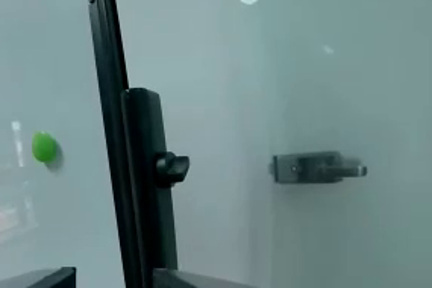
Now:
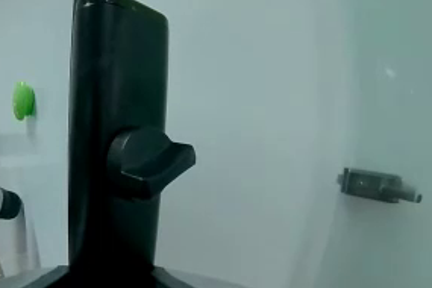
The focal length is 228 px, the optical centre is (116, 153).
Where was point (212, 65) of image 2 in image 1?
[27, 91]
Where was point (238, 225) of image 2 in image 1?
[83, 267]
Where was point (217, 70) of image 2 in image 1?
[30, 95]
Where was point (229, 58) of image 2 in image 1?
[38, 79]
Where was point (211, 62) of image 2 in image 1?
[26, 88]
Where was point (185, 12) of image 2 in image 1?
[6, 40]
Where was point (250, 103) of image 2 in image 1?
[60, 126]
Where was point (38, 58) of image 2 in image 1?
out of view
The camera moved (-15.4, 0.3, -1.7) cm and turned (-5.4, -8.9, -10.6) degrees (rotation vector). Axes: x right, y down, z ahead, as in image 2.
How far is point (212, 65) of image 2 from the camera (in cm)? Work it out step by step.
Match in image 1: (27, 91)
Lens distortion: too large to triangulate
Depth ≈ 24.3 cm
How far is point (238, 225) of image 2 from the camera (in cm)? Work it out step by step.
Match in image 1: (83, 267)
Lens distortion: too large to triangulate
Depth ≈ 23.4 cm
